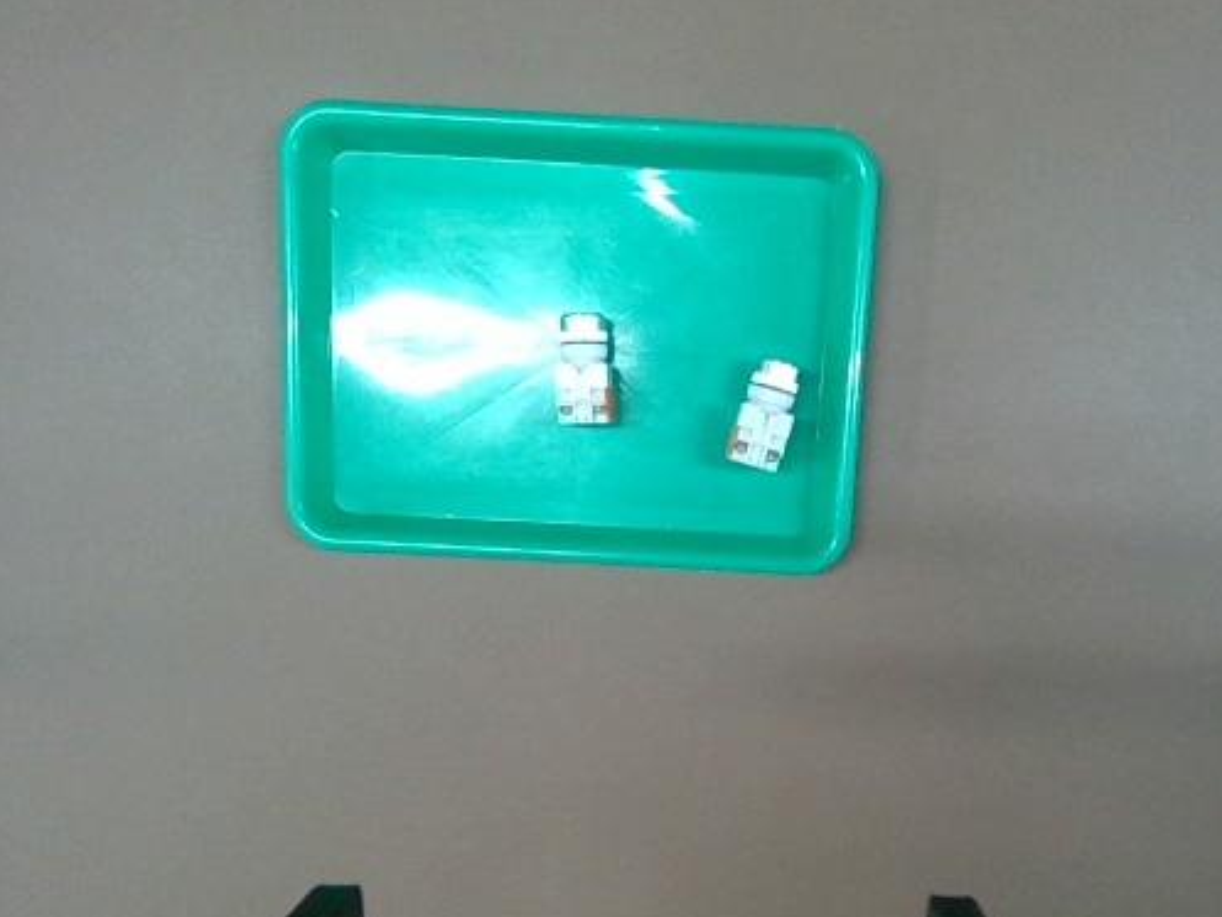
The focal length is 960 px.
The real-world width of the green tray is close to 337 millimetres.
